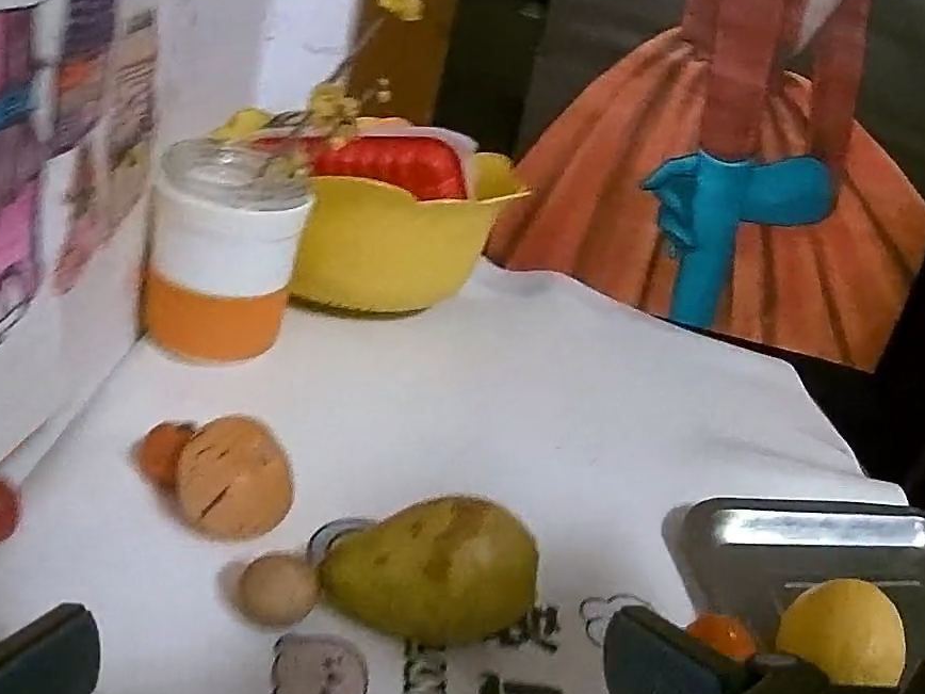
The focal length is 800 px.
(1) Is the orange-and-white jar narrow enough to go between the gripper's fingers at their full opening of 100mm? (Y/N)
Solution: Y
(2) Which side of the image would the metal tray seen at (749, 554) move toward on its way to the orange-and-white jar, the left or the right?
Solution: left
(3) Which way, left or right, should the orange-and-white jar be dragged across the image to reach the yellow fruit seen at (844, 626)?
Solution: right
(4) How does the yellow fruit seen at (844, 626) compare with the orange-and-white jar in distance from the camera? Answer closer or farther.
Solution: closer
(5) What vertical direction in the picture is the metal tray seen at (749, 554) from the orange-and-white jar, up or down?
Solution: down
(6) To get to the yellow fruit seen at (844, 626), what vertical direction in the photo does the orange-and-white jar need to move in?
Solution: down
